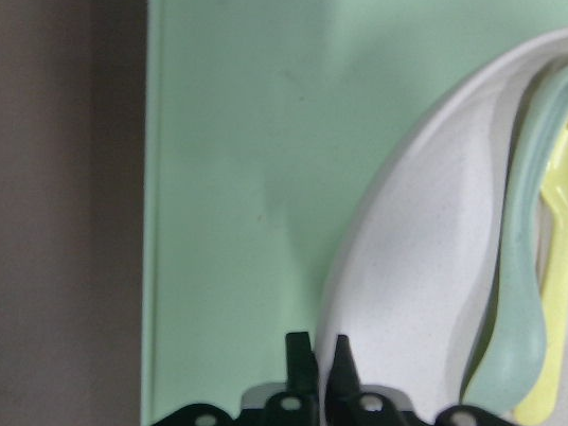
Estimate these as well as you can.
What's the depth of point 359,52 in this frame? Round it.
19 centimetres
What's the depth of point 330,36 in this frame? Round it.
19 centimetres
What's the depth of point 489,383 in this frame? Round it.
21 centimetres
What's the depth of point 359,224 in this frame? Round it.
16 centimetres
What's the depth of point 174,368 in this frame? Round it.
19 centimetres
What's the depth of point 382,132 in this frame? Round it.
21 centimetres
